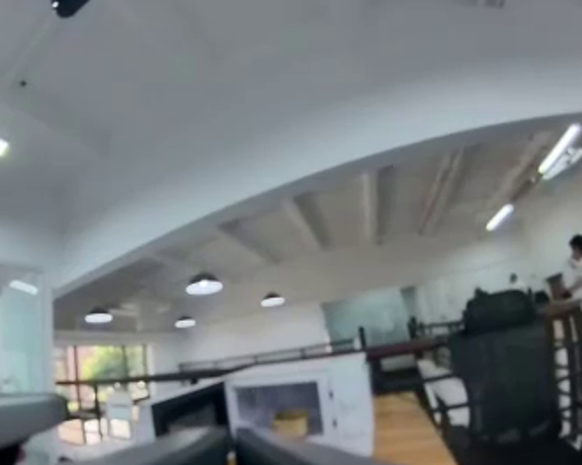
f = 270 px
Where in the image do you see the yellowish container, and how far from the camera (in m)?
(290, 421), 0.67 meters
In this picture, how far from the camera is the spot at pixel (152, 111)? (in m) Reply in plain English.
The spot at pixel (152, 111) sits about 2.63 meters away.
I want to know how far the spot at pixel (334, 263) is from the camera. (in m) Reply in plain English.
It's about 5.66 meters away.
